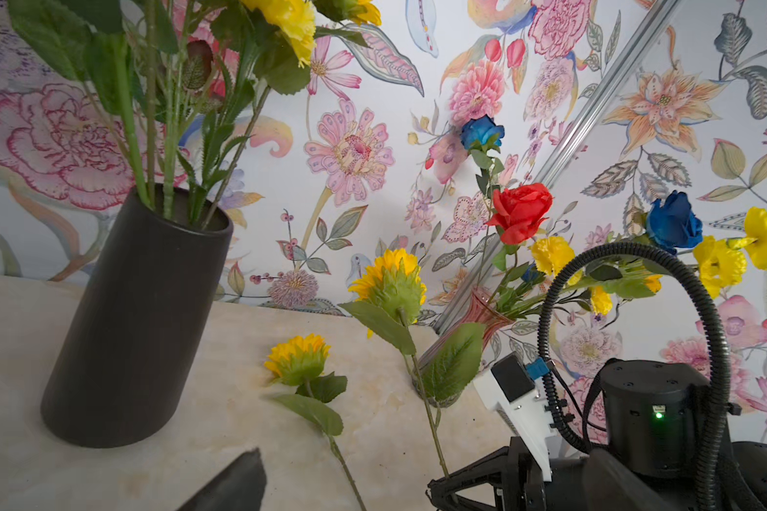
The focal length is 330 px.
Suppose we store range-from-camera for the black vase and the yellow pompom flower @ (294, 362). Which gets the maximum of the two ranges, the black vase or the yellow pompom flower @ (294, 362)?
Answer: the yellow pompom flower
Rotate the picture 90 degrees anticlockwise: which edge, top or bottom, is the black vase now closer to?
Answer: bottom
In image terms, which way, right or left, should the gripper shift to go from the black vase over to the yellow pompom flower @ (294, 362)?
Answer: right
